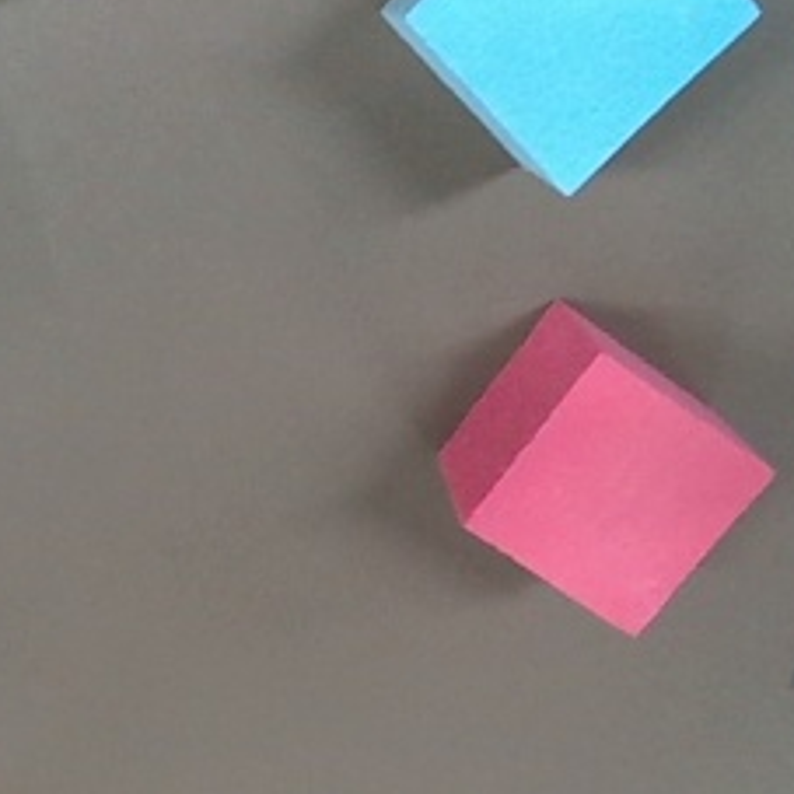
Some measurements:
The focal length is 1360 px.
As seen in the frame, should the light blue block seen at column 568, row 12 be carried up or down to reach the pink block seen at column 585, row 466?
Down.
In this gripper camera view, is the pink block seen at column 585, row 466 narrow enough to fit between fingers that open to 0.16 m?
Yes.
To sit in the horizontal centre of the image, should the pink block seen at column 585, row 466 move right or left?
Left.
